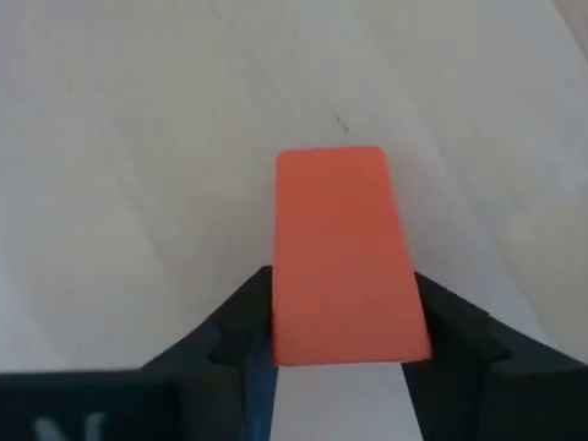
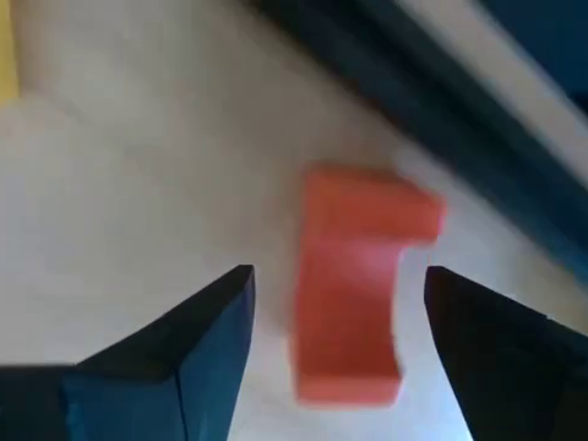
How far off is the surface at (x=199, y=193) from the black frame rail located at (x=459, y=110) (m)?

Best guess: 0.070 m.

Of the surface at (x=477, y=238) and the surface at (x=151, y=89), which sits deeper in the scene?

The more distant is the surface at (x=477, y=238).

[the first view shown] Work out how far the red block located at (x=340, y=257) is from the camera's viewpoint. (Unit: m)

Maybe 0.082 m.

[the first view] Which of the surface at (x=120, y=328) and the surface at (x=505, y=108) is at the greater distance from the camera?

That's the surface at (x=120, y=328).

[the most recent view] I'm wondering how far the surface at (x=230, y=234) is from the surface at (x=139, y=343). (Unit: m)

The distance is about 0.052 m.

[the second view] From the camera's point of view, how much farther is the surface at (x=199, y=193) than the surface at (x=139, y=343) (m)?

Roughly 0.043 m farther from the camera.

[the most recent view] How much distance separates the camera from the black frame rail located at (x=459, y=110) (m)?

Estimated at 0.096 m.

